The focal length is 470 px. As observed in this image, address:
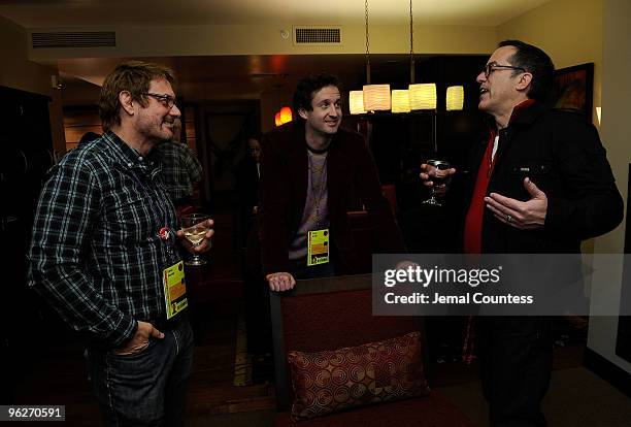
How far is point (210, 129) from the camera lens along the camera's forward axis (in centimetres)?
1288

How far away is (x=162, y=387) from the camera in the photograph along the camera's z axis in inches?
53.2

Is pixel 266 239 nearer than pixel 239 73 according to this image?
Yes

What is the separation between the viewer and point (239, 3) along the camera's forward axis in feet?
15.0

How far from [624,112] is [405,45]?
139 inches

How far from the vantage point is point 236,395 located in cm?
275

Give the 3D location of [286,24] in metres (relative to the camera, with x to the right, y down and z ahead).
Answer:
(-0.34, -2.21, 5.47)

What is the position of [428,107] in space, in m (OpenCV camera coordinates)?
(1.07, -1.00, 4.43)

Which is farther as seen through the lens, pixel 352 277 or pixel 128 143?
pixel 352 277

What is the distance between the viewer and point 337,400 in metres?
1.46

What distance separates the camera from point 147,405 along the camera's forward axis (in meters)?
1.30

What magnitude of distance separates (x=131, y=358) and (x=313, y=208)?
1.11 meters

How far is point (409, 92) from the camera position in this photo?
14.7ft

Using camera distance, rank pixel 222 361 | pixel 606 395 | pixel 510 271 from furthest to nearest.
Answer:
pixel 222 361 > pixel 606 395 > pixel 510 271

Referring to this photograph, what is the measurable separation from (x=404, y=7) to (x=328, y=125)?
3532 mm

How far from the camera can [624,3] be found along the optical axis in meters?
2.54

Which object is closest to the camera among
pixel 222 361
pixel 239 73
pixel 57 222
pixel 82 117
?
pixel 57 222

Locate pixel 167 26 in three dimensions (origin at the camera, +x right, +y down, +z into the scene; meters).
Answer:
(-1.68, -2.12, 5.31)

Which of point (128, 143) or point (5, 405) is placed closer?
point (128, 143)

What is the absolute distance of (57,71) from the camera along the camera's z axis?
5809 mm

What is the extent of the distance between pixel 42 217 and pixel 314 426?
96 cm

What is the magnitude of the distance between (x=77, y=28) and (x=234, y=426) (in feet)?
15.7

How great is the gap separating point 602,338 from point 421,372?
1.84 m
